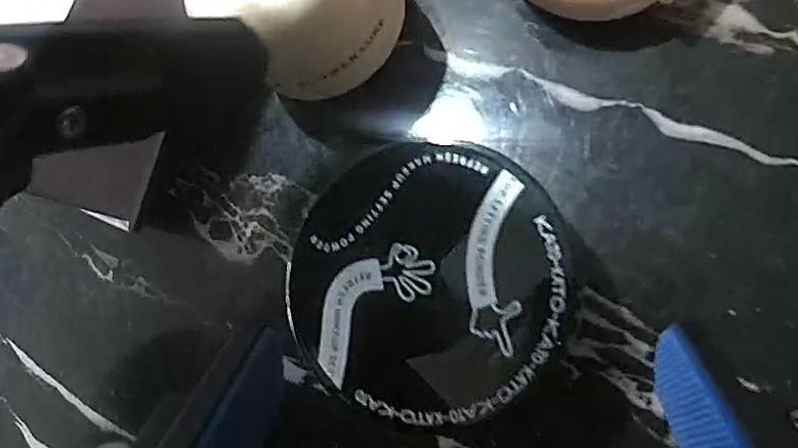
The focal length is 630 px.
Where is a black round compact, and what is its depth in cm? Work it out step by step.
Position in the image: (430, 286)
Opposite edges: (342, 393), (521, 169)
Size in the image = √((521 - 342)² + (393 - 169)²) = 287 px
Actual size ≈ 6.4 cm
Depth = focal length × actual size / size in the image = 630 × 6.4 / 287 = 14.0 cm
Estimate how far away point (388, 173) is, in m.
0.144
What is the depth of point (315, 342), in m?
0.138
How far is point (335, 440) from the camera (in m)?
0.162
